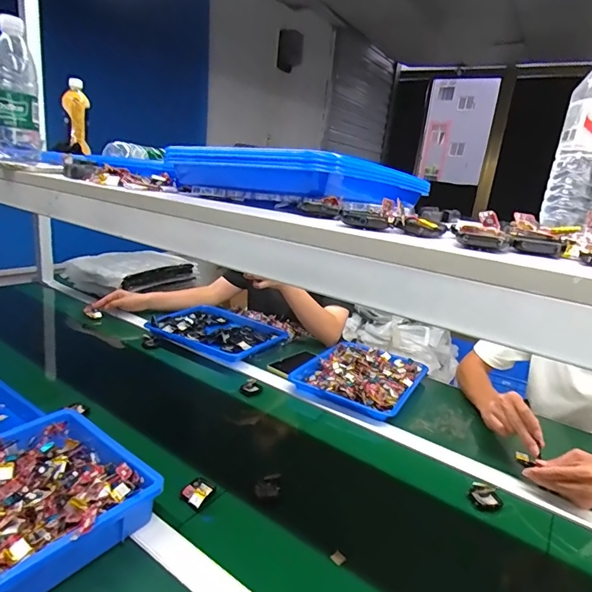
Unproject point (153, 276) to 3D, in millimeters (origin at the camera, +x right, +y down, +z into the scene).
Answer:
(-431, -60, 1274)

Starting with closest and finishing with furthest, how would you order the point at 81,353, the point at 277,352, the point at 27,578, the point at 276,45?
the point at 27,578, the point at 277,352, the point at 81,353, the point at 276,45

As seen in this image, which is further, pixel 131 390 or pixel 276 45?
pixel 276 45

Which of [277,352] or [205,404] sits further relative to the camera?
[205,404]

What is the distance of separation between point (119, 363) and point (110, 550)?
1.019m

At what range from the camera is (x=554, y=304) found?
10.19 inches

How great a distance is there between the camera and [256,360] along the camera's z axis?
3.383 feet

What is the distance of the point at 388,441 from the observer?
2.597ft

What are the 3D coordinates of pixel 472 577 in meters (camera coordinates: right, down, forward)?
(0.447, 0.713, 1.067)

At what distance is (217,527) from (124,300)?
0.798 meters

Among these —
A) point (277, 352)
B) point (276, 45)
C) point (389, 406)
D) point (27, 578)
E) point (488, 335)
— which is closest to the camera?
point (488, 335)

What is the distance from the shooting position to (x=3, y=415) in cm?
70.7

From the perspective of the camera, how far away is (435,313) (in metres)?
0.300

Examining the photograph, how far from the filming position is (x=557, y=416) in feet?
2.959

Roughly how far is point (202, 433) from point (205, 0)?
1.944m

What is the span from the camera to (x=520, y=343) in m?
0.275

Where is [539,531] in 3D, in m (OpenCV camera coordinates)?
(0.349, 0.336, 0.601)

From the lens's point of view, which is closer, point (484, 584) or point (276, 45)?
point (484, 584)

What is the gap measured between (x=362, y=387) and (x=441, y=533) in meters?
0.574

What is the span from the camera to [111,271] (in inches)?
50.75

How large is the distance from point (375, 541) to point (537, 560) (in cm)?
40.4

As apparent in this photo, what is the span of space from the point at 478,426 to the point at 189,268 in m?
0.966

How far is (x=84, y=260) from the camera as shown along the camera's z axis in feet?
4.414
